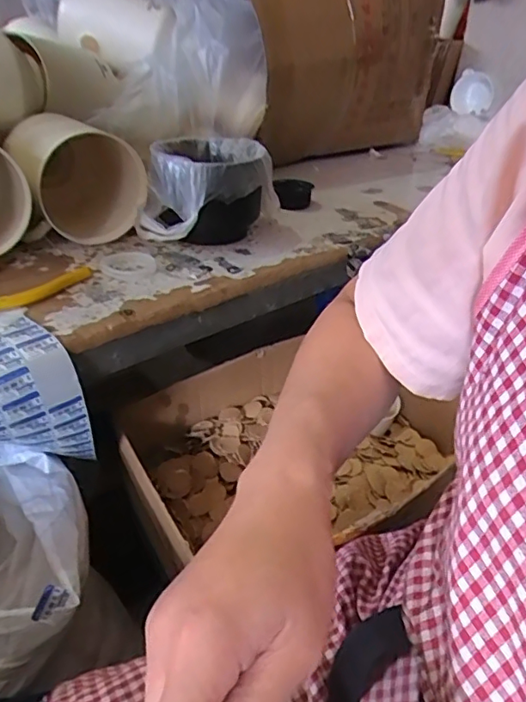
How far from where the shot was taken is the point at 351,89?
1.011 m

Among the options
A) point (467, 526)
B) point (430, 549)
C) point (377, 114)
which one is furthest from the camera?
point (377, 114)

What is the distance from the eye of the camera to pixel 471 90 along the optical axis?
56.13 inches

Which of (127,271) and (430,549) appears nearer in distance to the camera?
(430,549)

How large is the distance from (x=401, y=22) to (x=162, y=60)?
49.3 centimetres

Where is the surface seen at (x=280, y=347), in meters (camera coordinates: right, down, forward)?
(0.026, -0.004, 0.818)

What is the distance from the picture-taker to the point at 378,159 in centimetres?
121.1

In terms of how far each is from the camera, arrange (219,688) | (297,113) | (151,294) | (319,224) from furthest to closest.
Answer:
(297,113)
(319,224)
(151,294)
(219,688)

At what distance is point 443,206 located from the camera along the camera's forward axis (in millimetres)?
323

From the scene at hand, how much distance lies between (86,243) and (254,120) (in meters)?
0.385

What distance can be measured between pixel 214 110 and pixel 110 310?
0.462m

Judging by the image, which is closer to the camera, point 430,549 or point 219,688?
point 219,688

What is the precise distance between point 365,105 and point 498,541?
100.3 centimetres

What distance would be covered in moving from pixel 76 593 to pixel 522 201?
47.6 cm

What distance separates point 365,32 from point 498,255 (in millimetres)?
898

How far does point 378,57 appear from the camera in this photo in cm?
102.0

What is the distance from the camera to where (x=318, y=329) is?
0.407m

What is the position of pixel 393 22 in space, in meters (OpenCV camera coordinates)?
(0.242, -0.610, 1.020)

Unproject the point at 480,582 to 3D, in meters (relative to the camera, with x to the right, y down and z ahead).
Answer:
(0.092, 0.098, 0.232)

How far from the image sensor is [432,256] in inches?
12.83

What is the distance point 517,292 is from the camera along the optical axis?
257 mm

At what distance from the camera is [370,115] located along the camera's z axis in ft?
3.556

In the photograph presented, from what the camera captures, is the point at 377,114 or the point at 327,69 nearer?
the point at 327,69
